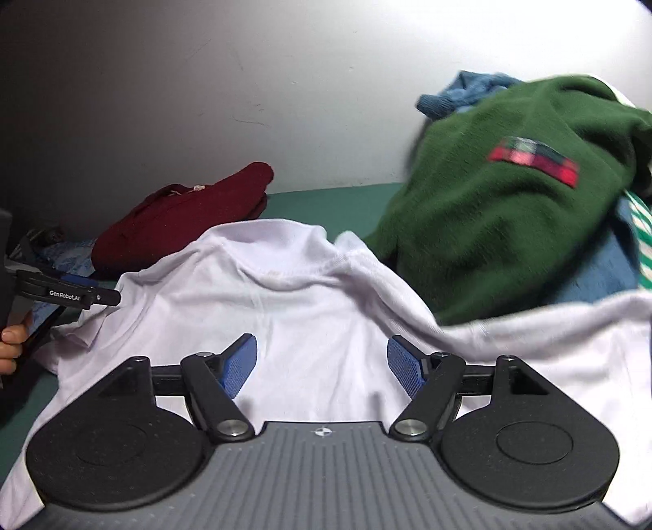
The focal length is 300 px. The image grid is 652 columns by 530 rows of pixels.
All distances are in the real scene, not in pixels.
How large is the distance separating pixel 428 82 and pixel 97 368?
52.0 centimetres

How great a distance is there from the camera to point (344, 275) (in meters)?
0.244

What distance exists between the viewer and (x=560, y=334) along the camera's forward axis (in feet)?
0.464

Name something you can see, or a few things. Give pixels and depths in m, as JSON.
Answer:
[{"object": "green sweater", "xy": [509, 203], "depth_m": 0.164}, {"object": "blue garment", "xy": [468, 95], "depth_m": 0.278}, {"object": "white T-shirt", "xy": [309, 309], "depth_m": 0.245}]

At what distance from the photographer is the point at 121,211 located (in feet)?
2.032

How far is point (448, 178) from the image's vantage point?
0.208 metres

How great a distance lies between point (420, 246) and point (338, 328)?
0.279 ft

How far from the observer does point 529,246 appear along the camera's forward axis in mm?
149

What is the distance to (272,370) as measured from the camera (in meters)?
0.203

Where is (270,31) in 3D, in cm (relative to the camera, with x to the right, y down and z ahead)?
(-7.7, -33.4, 33.5)

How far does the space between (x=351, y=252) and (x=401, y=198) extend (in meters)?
0.064

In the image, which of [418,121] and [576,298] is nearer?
[576,298]

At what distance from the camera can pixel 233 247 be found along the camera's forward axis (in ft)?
1.014

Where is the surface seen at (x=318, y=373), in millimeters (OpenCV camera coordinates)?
(-4, 73, 194)

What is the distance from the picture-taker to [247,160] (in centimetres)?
47.6

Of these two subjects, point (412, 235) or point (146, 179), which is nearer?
point (412, 235)

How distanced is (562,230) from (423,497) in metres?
0.175
